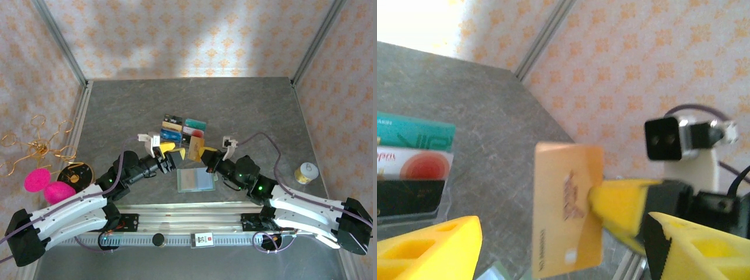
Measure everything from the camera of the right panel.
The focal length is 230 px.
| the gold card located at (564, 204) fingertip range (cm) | 6.1 |
